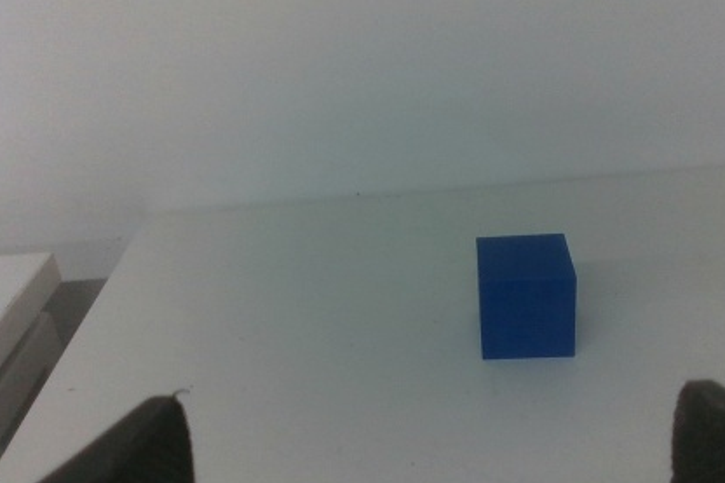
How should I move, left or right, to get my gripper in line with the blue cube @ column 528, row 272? Right.
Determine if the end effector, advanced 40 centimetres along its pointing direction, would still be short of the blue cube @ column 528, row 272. Nope.
